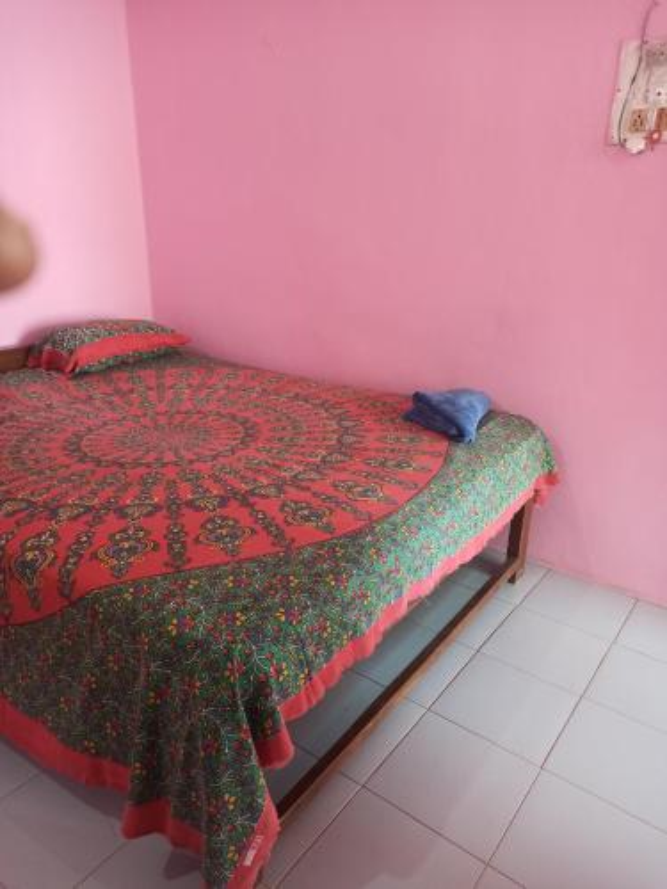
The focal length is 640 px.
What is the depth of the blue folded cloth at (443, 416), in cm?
212.3
